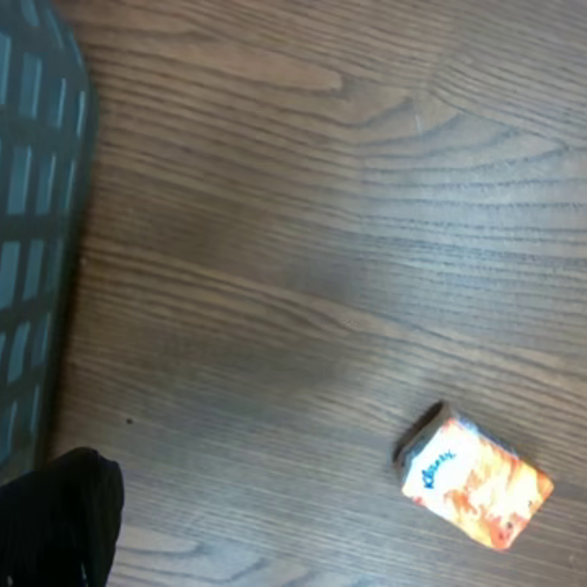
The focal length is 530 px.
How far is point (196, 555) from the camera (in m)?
0.32
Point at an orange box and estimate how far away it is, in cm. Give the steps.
Location: (470, 481)
Opposite edges: (407, 435), (528, 522)
Apparent span = √((528 - 407)² + (522 - 435)²) = 149 px
Physical span ≈ 8.3 cm
Depth = focal length · physical span / apparent span = 530 · 8.3 / 149 = 29.5 cm
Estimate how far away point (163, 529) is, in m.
0.32
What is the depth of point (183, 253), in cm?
29.7
